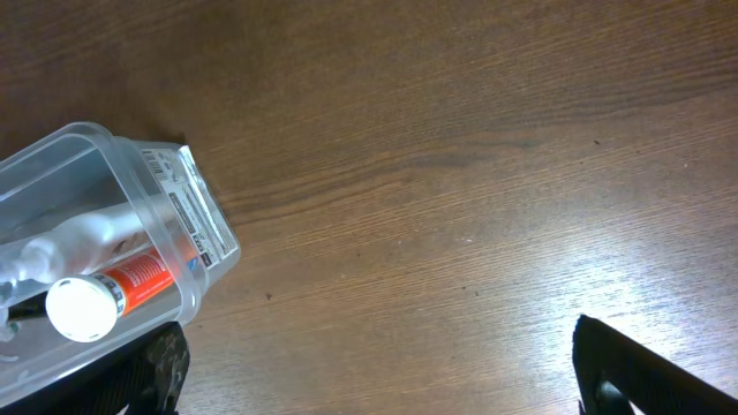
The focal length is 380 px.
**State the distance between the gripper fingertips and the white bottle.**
203 millimeters

